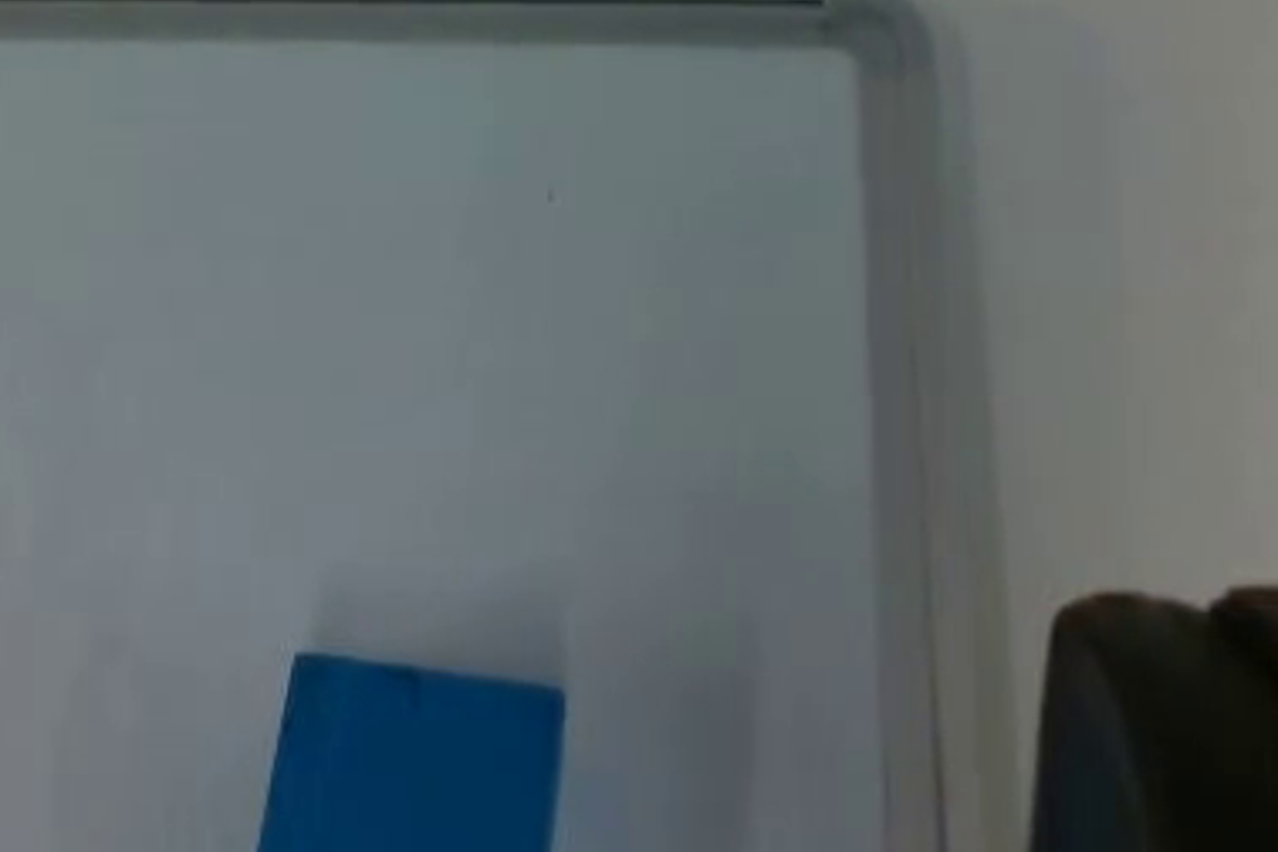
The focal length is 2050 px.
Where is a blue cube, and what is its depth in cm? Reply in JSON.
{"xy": [407, 826], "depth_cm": 35.3}
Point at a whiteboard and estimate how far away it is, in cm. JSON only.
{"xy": [197, 353], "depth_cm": 45.6}
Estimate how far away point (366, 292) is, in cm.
45.9
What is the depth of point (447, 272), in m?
0.459
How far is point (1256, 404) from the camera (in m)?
0.430
